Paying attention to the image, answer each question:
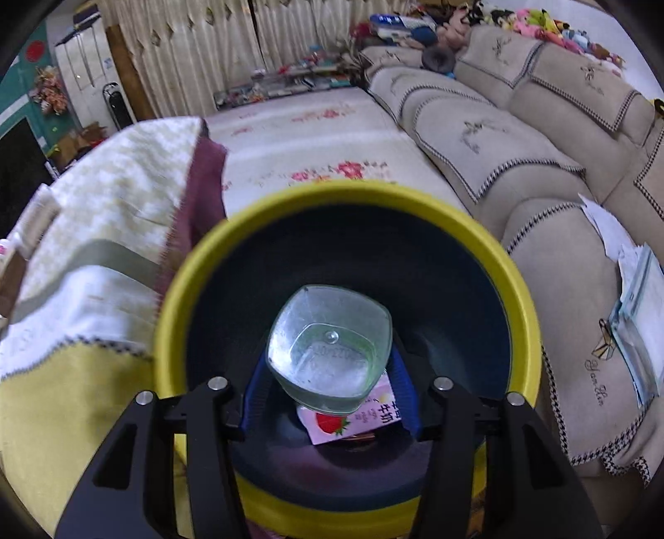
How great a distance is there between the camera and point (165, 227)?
0.567 ft

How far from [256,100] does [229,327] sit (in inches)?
88.92

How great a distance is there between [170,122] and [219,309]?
264 millimetres

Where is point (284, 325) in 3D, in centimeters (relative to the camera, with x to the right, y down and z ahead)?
(-2.0, 2.3, 11.1)

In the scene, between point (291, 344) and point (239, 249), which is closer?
point (291, 344)

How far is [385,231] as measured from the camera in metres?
0.198

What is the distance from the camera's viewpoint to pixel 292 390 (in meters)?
0.096

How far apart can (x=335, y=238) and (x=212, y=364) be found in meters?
0.138

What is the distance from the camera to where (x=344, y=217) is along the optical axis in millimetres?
198

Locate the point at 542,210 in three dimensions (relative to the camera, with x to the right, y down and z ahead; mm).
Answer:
(530, -156, 459)

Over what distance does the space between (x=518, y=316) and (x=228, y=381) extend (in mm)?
154

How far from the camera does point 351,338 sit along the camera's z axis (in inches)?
4.14

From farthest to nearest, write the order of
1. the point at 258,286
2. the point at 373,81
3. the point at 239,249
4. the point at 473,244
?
1. the point at 373,81
2. the point at 258,286
3. the point at 239,249
4. the point at 473,244

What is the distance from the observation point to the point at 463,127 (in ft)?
2.282

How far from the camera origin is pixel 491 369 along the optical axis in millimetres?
132

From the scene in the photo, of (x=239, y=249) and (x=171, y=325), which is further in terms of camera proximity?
(x=239, y=249)

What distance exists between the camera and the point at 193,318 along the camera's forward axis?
152 millimetres
